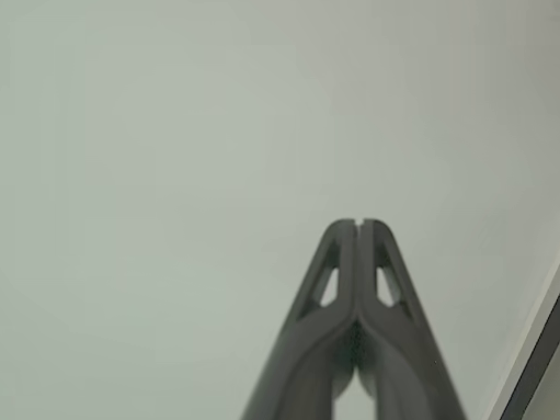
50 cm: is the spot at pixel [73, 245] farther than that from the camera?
yes
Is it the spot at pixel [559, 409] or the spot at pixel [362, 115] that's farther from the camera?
The spot at pixel [559, 409], by depth.
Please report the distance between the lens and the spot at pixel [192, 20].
60.1 cm from the camera.
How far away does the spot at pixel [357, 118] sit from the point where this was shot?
Looks like 63.9 cm.
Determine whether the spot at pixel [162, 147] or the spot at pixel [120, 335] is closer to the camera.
The spot at pixel [162, 147] is closer to the camera.
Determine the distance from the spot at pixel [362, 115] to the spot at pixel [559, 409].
It comes to 58.5 cm.
